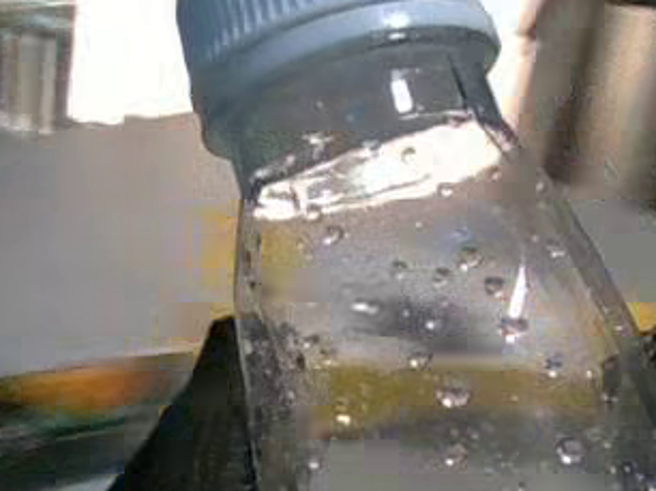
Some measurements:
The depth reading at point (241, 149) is 0.083 meters.
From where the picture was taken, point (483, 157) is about 0.079 meters away.
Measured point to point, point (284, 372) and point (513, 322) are 0.021 meters apart.
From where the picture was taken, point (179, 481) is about 0.069 meters away.
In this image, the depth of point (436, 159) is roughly 0.078 meters.
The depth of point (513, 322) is 0.075 meters.
